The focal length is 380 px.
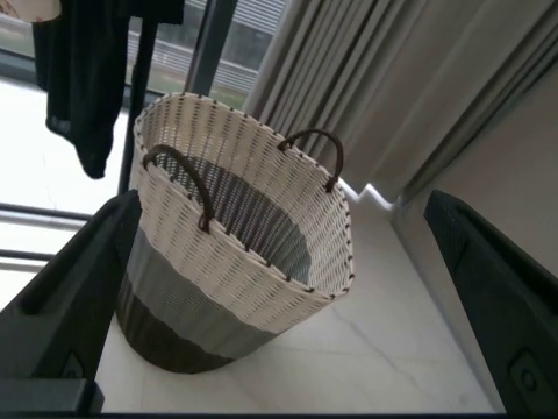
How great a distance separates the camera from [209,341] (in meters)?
0.663

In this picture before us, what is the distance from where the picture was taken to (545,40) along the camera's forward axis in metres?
1.289

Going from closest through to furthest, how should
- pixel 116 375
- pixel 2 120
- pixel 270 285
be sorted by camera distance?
pixel 270 285 < pixel 116 375 < pixel 2 120

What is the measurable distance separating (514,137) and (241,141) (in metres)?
1.038

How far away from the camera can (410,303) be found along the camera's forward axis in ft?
4.162

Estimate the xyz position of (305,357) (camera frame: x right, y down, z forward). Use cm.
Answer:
(6.5, 37.5, 95.0)

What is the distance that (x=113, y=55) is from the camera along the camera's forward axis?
618 mm

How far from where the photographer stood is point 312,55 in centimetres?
115.5

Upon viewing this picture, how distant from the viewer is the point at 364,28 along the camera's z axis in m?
1.165

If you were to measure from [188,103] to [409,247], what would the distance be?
3.427ft

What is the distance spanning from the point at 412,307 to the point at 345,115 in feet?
2.278

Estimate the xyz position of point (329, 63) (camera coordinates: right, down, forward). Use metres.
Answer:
(0.158, -0.461, 1.191)

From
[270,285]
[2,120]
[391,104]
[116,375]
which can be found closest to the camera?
[270,285]

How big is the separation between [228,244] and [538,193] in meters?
1.135

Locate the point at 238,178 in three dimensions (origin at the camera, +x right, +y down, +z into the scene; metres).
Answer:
(-0.093, -0.071, 0.854)

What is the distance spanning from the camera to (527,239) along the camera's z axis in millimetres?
1207

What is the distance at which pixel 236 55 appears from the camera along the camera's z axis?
4.615ft

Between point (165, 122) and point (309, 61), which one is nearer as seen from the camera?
point (165, 122)

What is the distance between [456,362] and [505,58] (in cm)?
102.8

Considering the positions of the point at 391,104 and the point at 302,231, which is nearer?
the point at 302,231

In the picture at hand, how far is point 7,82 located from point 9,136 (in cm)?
29.2

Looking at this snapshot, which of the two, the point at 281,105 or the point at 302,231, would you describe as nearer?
the point at 302,231

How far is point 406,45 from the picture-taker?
1.235 m
